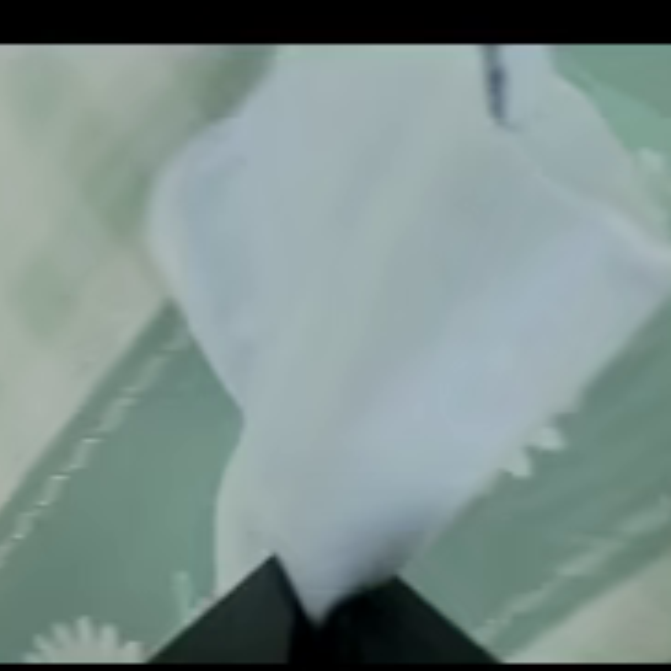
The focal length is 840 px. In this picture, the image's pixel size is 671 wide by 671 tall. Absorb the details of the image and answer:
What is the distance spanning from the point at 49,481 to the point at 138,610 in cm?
9.9

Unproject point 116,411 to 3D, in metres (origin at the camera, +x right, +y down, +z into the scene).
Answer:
(-0.130, 0.045, 0.495)

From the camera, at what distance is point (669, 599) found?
0.402 meters

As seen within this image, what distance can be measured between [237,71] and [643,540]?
0.298m

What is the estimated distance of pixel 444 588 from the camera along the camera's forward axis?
44.0 centimetres

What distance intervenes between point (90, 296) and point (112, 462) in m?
0.101

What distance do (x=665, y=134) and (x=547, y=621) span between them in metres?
0.239

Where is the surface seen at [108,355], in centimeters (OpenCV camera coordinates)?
(-13.2, 1.2, 49.0)

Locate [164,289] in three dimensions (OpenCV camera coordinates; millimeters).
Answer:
(-95, -25, 467)

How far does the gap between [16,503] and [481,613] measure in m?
0.305

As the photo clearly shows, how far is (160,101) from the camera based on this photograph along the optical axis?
0.445 meters

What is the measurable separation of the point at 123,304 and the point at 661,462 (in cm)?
29.5

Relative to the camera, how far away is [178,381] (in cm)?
47.4

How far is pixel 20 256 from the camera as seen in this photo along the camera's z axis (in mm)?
504

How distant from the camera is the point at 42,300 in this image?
0.503m

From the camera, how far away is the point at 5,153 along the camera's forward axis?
49.6 cm

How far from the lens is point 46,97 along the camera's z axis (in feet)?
1.576

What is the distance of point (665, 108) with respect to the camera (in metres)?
0.360
